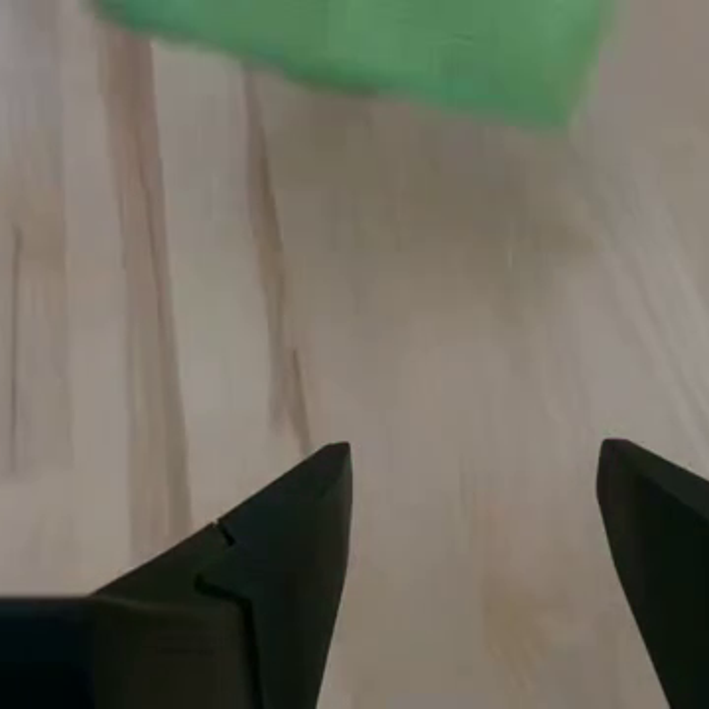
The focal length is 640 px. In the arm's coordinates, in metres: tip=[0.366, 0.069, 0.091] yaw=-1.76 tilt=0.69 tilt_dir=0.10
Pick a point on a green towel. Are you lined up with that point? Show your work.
Green towel: at (509, 75)
Where the gripper would land if lowered vertically: (520, 508)
Gap right in the picture ≈ 0.004 m
Gap up in the picture ≈ 0.163 m
Picture right, in the arm's axes = (cos(yaw), sin(yaw)) = (cos(-1.76), sin(-1.76)) = (-0.188, -0.982)
Picture up, in the arm's axes = (-sin(yaw), cos(yaw)) = (0.982, -0.188)
Move = gap right × picture right + gap up × picture up = 0.004 × (-0.188, -0.982) + 0.163 × (0.982, -0.188) = (0.159, -0.035) m
Target = tip + move = (0.366, 0.069) + (0.159, -0.035) = (0.525, 0.034) m
Distance to move = √(0.159² + (-0.035)²) = 0.163 m
Lined up (within 0.02 m)? 0.163 ≥ 0.02, so no
